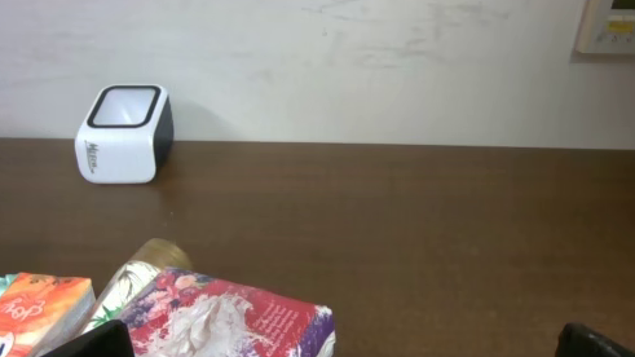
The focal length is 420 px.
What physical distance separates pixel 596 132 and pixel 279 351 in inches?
24.28

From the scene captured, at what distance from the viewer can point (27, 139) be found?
648mm

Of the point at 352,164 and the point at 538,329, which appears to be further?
the point at 352,164

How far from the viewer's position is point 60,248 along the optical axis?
0.408 metres

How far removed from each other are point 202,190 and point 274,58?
20.8 centimetres

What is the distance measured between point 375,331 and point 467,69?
415 mm

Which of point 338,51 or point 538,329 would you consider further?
point 338,51

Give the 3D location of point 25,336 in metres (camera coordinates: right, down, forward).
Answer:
(-0.163, 0.089, 0.238)

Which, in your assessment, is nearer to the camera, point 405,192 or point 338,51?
point 405,192

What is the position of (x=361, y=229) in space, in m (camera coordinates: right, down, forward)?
(0.046, 0.053, 0.434)

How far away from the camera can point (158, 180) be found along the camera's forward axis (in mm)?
531

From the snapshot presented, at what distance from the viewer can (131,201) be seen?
48.6 cm

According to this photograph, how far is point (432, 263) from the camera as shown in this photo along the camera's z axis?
1.264ft

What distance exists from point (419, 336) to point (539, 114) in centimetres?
44.9

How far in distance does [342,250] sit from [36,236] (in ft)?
0.992

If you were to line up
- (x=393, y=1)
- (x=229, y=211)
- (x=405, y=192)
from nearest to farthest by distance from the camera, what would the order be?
1. (x=229, y=211)
2. (x=405, y=192)
3. (x=393, y=1)

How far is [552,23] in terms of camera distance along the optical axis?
55.0 cm

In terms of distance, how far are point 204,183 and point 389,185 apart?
22.8 cm

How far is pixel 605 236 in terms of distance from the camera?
424mm

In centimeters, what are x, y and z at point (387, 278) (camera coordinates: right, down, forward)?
(6.2, 8.9, 36.6)

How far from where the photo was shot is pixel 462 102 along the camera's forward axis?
0.603 m

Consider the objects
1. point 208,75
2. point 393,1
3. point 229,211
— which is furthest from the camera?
point 208,75

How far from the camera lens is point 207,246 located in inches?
16.16
